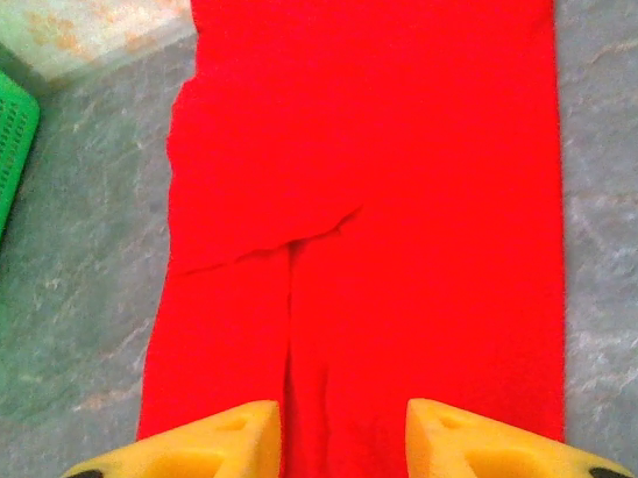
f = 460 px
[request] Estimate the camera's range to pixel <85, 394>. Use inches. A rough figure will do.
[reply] 13 in.
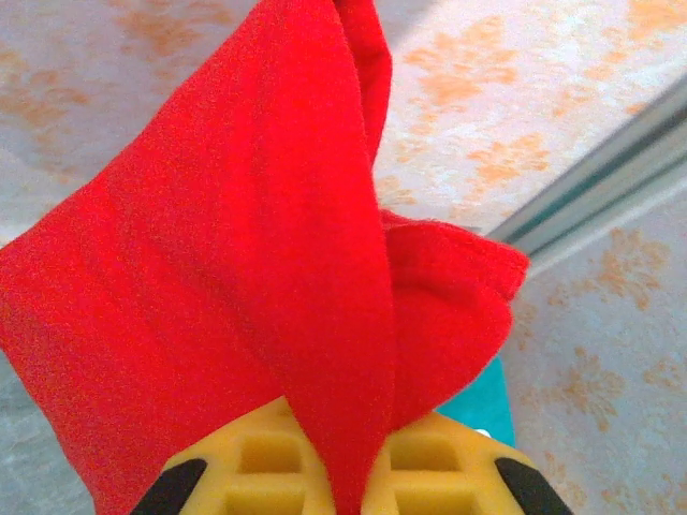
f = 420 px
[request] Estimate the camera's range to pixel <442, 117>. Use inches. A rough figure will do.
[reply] 9 in.
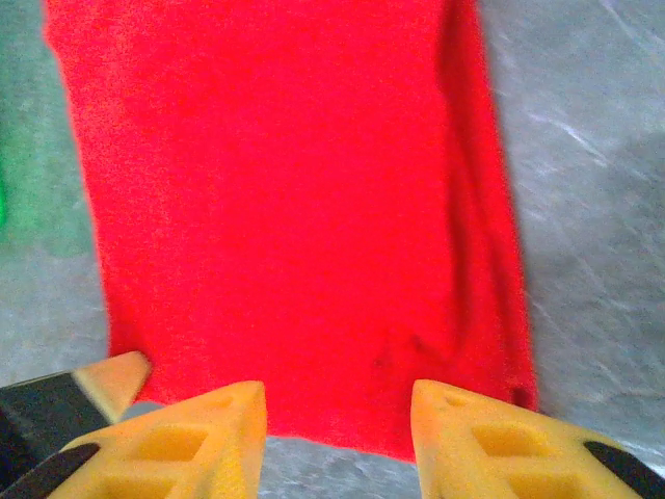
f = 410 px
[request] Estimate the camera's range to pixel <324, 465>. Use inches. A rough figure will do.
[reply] 7 in.
